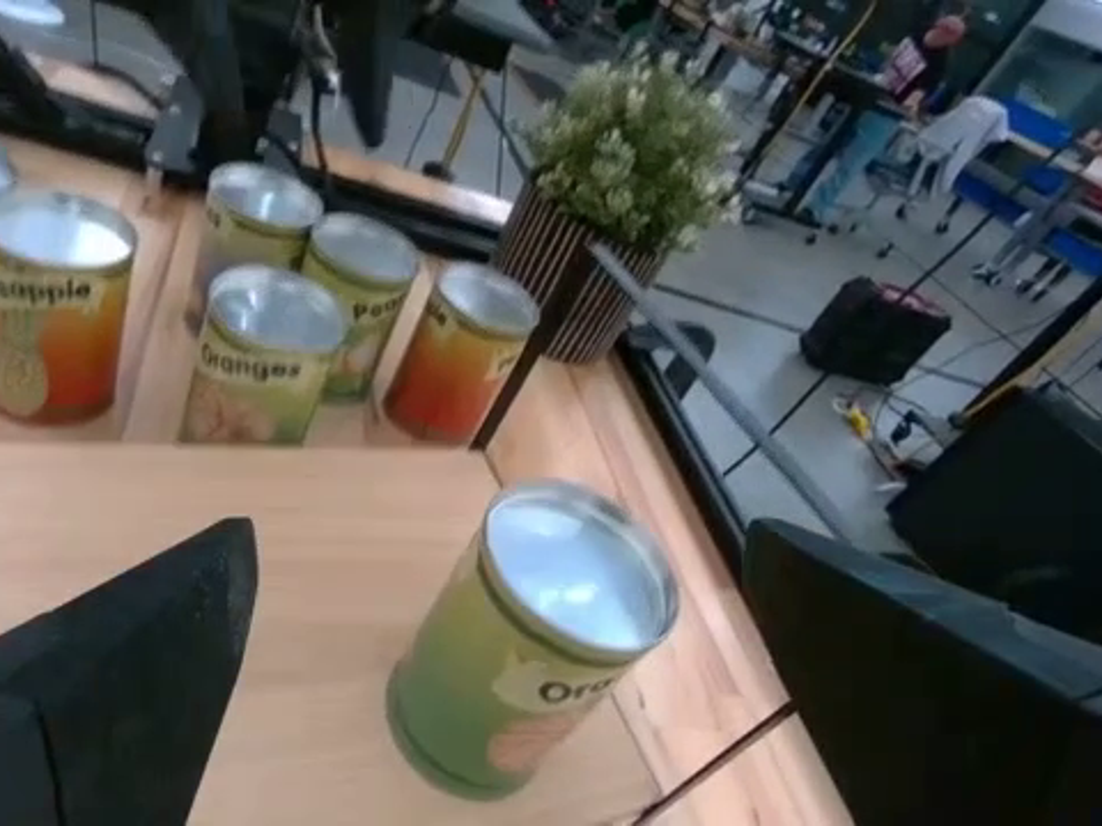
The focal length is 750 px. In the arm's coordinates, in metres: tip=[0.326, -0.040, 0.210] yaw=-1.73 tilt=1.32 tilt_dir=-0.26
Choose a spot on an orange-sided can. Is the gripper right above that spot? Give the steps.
Orange-sided can: pixel (480, 317)
Spot straight below the gripper: below the picture
Offset right in the picture: about 0.057 m
Offset up in the picture: about 0.312 m
Picture right, in the arm's axes = (cos(yaw), sin(yaw)) = (cos(-1.73), sin(-1.73)) = (-0.159, -0.987)
Picture up, in the arm's axes = (-sin(yaw), cos(yaw)) = (0.987, -0.159)
Move = offset right * picture right + offset up * picture up = 0.057 * (-0.159, -0.987) + 0.312 * (0.987, -0.159) = (0.299, -0.106) m
Goal = tip + move = (0.326, -0.040) + (0.299, -0.106) = (0.625, -0.146) m
Distance to move = sqrt(0.299^2 + (-0.106)^2) = 0.317 m
Lined up (within 0.02 m)? 0.317 >= 0.02, so no
